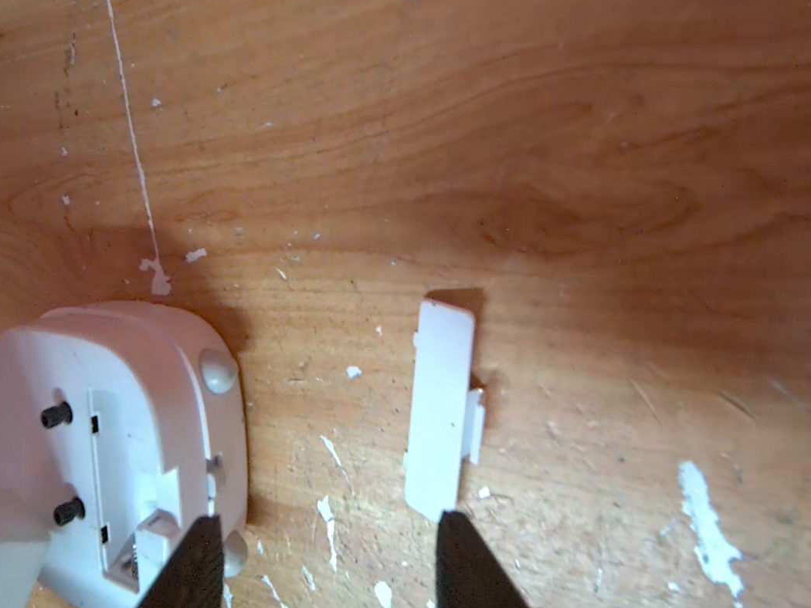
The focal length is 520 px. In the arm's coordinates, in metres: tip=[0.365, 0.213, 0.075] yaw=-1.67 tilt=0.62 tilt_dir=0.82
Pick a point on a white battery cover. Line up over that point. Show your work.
White battery cover: pixel (445, 406)
Where the gripper would land: (436, 427)
Gap right in the image ~ 0.002 m
Gap up in the image ~ 0.006 m
Image right, in the arm's axes = (cos(yaw), sin(yaw)) = (cos(-1.67), sin(-1.67)) = (-0.099, -0.995)
Image up, in the arm's axes = (-sin(yaw), cos(yaw)) = (0.995, -0.099)
Move = gap right * image right + gap up * image up = 0.002 * (-0.099, -0.995) + 0.006 * (0.995, -0.099) = (0.006, -0.003) m
Target = tip + move = (0.365, 0.213) + (0.006, -0.003) = (0.371, 0.210) m
Length of the move = sqrt(0.006**2 + (-0.003)**2) = 0.007 m
Lined up to begin with (within 0.02 m)? 0.007 < 0.02, so yes
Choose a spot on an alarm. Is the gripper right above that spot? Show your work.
Alarm: pixel (120, 373)
Where the gripper would land: (436, 427)
Gap right in the image ~ -0.084 m
Gap up in the image ~ 0.010 m
Image right, in the arm's axes = (cos(yaw), sin(yaw)) = (cos(-1.67), sin(-1.67)) = (-0.099, -0.995)
Image up, in the arm's axes = (-sin(yaw), cos(yaw)) = (0.995, -0.099)
Move = gap right * image right + gap up * image up = -0.084 * (-0.099, -0.995) + 0.010 * (0.995, -0.099) = (0.018, 0.083) m
Target = tip + move = (0.365, 0.213) + (0.018, 0.083) = (0.383, 0.296) m
Length of the move = sqrt(0.018**2 + 0.083**2) = 0.085 m
Lined up (within 0.02 m)? 0.085 >= 0.02, so no
